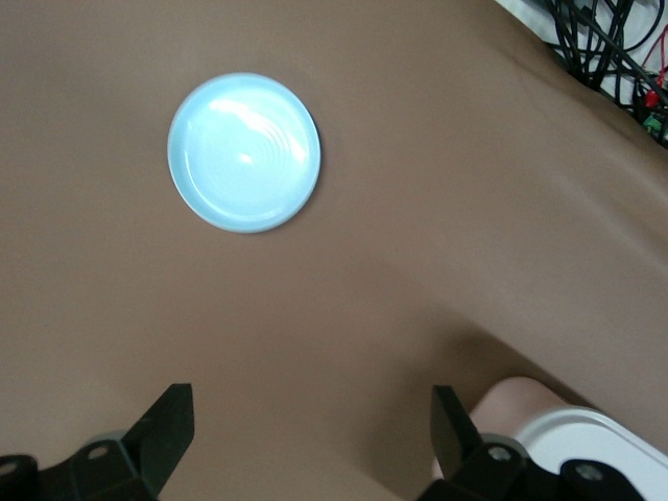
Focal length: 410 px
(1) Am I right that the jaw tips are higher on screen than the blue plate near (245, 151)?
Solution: no
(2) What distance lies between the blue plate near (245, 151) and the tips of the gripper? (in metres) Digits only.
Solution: 0.397
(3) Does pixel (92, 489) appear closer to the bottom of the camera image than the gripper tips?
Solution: yes
